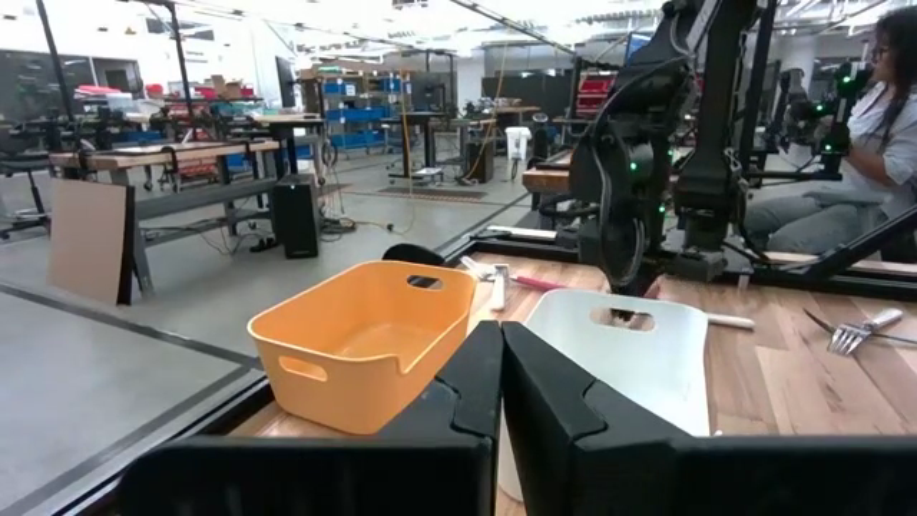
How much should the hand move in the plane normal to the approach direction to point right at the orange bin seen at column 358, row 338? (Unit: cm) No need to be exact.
left 12 and down 20
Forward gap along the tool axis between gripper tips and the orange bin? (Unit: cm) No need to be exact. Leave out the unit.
35
